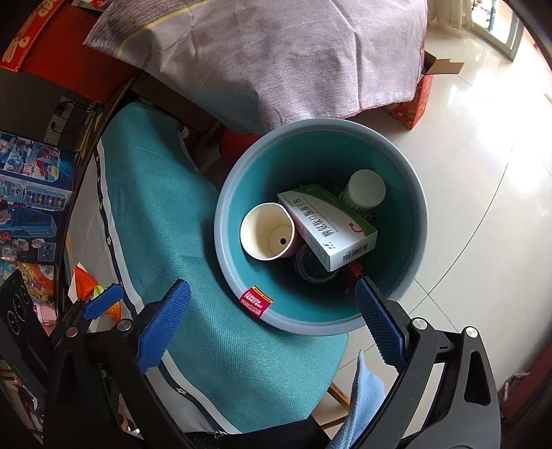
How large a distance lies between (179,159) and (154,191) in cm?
16.7

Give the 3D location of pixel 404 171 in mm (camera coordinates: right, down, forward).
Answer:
(131, -51, 177)

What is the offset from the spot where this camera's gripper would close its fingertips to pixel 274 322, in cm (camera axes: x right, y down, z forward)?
(0.0, 6.7, 7.5)

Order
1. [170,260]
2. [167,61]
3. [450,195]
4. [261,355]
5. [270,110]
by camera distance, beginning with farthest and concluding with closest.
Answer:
[450,195] → [167,61] → [270,110] → [170,260] → [261,355]

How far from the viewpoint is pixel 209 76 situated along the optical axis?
10.52 inches

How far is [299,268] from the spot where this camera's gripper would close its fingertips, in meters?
0.154

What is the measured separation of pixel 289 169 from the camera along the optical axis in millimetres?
299

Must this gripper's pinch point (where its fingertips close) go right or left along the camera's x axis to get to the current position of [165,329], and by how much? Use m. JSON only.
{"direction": "left", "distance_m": 0.050}

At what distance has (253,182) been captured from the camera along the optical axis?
278 mm

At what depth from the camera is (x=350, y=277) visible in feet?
0.891

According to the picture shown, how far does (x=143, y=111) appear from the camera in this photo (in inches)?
16.34

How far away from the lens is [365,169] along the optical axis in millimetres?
245

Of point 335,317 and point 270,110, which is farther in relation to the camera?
point 270,110

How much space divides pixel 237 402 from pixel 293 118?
1.116 ft

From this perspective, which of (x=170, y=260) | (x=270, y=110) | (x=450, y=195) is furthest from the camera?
(x=450, y=195)

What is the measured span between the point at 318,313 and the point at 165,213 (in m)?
0.224

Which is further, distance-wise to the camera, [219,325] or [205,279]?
[205,279]

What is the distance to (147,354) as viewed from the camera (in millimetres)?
60

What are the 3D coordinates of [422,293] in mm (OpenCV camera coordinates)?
(430, 206, 477)

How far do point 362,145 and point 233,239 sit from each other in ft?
0.624

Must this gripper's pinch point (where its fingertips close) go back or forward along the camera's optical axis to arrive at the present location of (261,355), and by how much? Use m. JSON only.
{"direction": "forward", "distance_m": 0.057}

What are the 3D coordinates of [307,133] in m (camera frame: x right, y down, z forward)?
(0.040, -0.103, 0.230)

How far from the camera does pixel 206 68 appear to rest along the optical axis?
0.871 ft

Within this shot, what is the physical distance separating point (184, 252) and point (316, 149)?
0.675 feet

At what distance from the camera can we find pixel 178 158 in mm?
407

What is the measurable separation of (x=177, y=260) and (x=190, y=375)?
0.461 feet
